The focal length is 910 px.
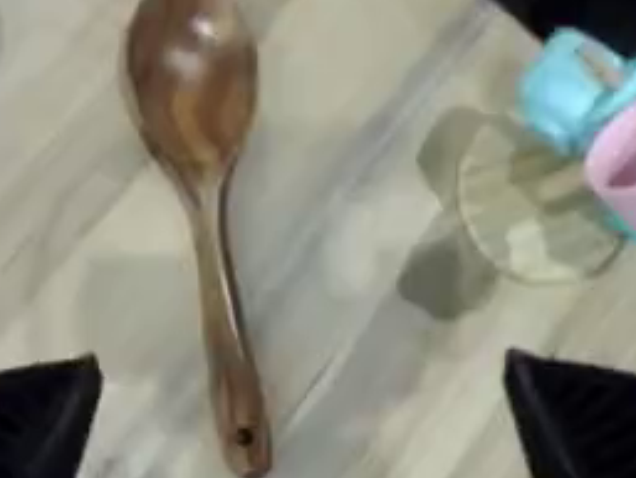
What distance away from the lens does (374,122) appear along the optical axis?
0.495 m

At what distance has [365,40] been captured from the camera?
501 mm

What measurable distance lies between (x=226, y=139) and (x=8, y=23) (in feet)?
0.415

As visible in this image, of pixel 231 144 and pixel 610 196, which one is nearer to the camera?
pixel 610 196

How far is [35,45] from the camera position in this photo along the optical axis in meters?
0.461

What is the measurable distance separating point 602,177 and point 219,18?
19.8cm

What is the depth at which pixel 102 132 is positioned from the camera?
0.461 meters

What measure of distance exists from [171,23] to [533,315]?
244 millimetres

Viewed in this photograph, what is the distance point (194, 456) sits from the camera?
0.445 meters

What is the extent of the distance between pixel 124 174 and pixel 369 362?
0.159 meters

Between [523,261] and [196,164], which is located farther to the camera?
[523,261]

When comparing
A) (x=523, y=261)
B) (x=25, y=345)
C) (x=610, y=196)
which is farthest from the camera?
(x=523, y=261)

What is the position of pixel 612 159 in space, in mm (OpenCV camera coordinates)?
(119, -32, 374)

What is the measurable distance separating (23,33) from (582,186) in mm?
296

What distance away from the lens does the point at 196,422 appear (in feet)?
1.469

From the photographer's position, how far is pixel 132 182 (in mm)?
460

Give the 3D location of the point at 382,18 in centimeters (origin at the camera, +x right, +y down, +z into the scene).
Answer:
(3.5, -12.1, 50.6)

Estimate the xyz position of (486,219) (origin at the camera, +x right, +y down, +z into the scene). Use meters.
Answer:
(0.090, -0.010, 0.492)

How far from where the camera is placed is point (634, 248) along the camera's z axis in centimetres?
51.7

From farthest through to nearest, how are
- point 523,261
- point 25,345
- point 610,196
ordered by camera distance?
point 523,261, point 25,345, point 610,196

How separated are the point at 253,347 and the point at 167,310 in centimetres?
4.8

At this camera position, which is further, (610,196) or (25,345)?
(25,345)

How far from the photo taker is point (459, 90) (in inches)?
20.02
